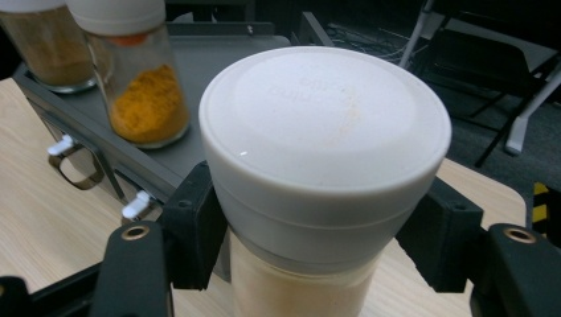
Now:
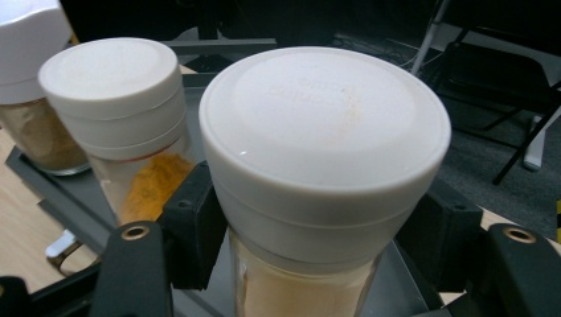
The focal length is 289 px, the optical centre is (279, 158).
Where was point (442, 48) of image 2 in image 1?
[429, 36]
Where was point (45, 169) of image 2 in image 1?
[48, 85]
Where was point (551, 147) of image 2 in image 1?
[532, 133]
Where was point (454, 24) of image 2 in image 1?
[440, 12]
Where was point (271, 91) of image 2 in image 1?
moved
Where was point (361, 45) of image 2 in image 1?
[354, 35]
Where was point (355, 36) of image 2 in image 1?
[348, 25]
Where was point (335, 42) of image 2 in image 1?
[329, 32]
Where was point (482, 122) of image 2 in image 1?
[468, 109]
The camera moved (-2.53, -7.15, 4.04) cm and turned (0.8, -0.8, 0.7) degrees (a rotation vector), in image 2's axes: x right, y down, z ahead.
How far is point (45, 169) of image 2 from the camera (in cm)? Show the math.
In image 1: (48, 85)
Lens distortion: small
With the camera's turn undone = (48, 85) rotated by (-0.8, 0.8, -0.7) degrees = (54, 93)
Disparity in y = 93 - 169 = -76 px
Pixels from centre = 93 - 158 = -65 px
Depth = (focal length * move down - pixels from centre * move ahead) / disparity = (289 * (-7.15) - (-65) * 4.04) / (-76) = (-2066.35 - (-262.6)) / (-76) = -1803.75 / (-76) = 23.7 cm
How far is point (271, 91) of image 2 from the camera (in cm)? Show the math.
In image 1: it moved, so can't triangulate
Depth ≈ 6.7 cm
